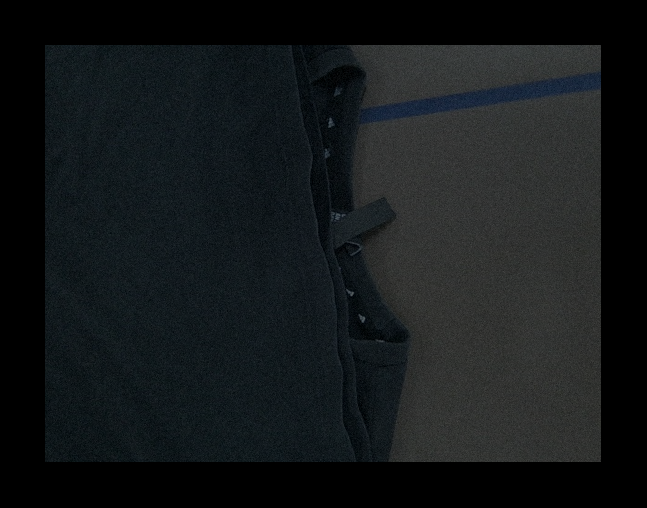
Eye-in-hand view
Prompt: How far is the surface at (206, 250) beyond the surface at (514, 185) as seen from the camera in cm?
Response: 5.6cm.

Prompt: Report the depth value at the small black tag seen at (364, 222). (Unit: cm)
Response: 27.8cm.

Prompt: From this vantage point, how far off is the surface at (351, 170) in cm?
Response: 28.6cm.

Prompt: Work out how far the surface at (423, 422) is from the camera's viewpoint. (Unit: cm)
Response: 28.1cm.

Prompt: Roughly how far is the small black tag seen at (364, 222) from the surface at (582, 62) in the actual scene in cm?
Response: 15.9cm.

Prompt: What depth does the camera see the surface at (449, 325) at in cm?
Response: 27.4cm.

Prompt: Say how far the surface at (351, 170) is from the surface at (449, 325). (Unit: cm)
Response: 12.0cm.

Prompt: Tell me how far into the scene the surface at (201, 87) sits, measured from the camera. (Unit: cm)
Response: 31.4cm.

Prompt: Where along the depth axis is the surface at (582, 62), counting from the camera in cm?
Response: 24.7cm.

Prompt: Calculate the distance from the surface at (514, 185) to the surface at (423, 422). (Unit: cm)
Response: 16.3cm.

